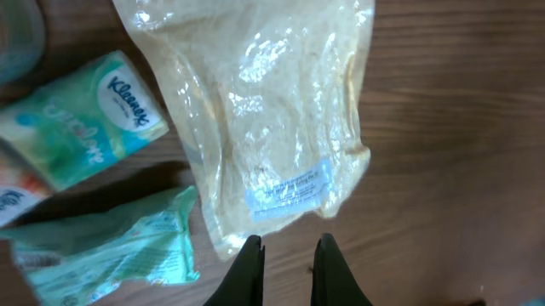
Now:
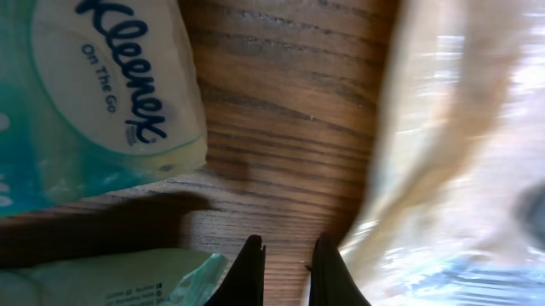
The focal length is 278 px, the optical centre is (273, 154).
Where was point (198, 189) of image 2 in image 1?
[175, 155]
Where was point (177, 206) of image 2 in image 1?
[166, 167]
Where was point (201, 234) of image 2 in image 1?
[183, 180]
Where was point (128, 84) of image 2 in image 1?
[131, 109]
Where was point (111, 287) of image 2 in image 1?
[143, 206]
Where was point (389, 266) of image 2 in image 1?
hidden
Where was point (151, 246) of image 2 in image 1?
[159, 191]
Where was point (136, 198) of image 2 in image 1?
[145, 166]
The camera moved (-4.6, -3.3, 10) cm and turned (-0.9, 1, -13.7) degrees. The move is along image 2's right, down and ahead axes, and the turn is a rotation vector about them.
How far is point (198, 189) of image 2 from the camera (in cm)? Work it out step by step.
Match in image 1: (175, 155)
Lens distortion: small
With the camera's turn undone = (175, 155) rotated by (0.9, -1, 13.7) degrees = (173, 127)
Disparity in y = 127 − 189 = -62 px
Pixels from centre = 127 − 154 = -27 px
Depth = (focal length × move down − pixels from centre × move ahead) / disparity = (278 × (-3.3) − (-27) × 10) / (-62) = (-917.4 − (-270)) / (-62) = -647.4 / (-62) = 10.4 cm
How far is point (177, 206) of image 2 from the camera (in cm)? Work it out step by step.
Match in image 1: (166, 167)
Lens distortion: small
With the camera's turn undone = (166, 167) rotated by (0.9, -1, 13.7) degrees = (161, 136)
Disparity in y = 136 − 206 = -70 px
Pixels from centre = 136 − 154 = -18 px
Depth = (focal length × move down − pixels from centre × move ahead) / disparity = (278 × (-3.3) − (-18) × 10) / (-70) = (-917.4 − (-180)) / (-70) = -737.4 / (-70) = 10.5 cm
